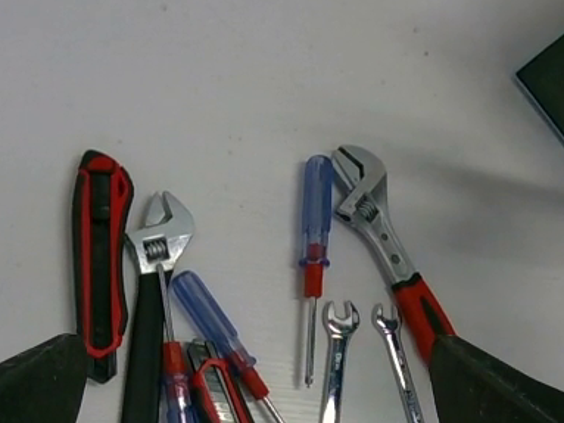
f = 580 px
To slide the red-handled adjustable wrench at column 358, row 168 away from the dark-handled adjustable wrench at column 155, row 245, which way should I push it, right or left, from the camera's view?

right

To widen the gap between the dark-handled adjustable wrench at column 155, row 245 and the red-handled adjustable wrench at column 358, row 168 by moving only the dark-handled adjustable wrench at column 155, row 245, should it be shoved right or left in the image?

left

